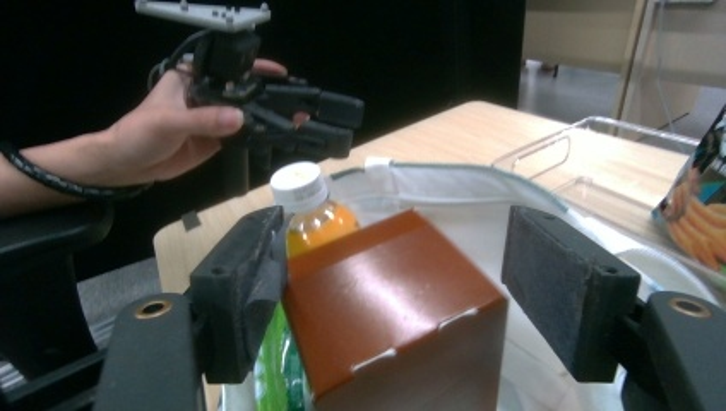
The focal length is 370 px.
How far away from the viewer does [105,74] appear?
3.200 ft

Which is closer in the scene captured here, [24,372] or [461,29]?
[24,372]

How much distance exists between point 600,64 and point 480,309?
1.766 meters

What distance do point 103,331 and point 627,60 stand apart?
206.8 cm

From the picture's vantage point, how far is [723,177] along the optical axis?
0.794 feet

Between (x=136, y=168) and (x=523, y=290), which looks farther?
(x=136, y=168)

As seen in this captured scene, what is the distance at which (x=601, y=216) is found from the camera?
1.252 ft

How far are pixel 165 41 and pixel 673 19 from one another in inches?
63.07

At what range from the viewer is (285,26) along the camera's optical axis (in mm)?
1195

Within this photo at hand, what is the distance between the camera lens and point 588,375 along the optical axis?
0.073 meters

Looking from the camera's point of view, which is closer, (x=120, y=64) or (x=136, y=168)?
(x=136, y=168)

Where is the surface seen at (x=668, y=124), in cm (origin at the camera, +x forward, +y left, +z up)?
(158.4, -131.2, 35.3)

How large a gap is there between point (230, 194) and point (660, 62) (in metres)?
1.612

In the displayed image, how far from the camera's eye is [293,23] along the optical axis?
120.3 cm

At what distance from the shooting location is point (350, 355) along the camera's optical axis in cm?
10.1

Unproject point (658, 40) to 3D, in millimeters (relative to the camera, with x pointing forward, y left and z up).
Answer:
(1296, -1036, 583)

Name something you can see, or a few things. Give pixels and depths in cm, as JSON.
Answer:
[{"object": "carton", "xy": [389, 312], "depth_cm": 11.1}]

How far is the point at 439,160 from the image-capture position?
21.07 inches
